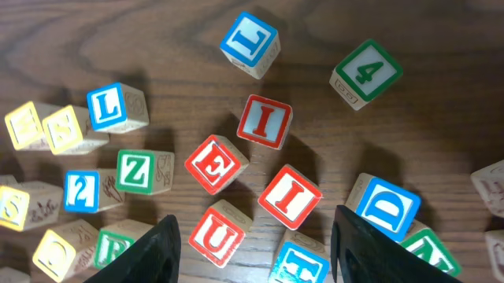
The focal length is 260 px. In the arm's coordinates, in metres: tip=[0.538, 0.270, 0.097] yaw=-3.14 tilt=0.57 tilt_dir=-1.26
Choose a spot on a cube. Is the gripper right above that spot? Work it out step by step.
Cube: pixel (368, 71)
Going straight down, the gripper lands at: (270, 207)
Gap right in the image ≈ 0.062 m
Gap up in the image ≈ 0.085 m
Image right, in the arm's axes = (cos(yaw), sin(yaw)) = (cos(-3.14), sin(-3.14)) = (-1.000, -0.002)
Image up, in the arm's axes = (-sin(yaw), cos(yaw)) = (0.002, -1.000)
Move = gap right × image right + gap up × image up = 0.062 × (-1.000, -0.002) + 0.085 × (0.002, -1.000) = (-0.062, -0.085) m
Goal = tip + move = (0.538, 0.270) + (-0.062, -0.085) = (0.476, 0.185) m
Length of the move = √((-0.062)² + (-0.085)²) = 0.105 m
Lined up (within 0.02 m)? 0.105 ≥ 0.02, so no
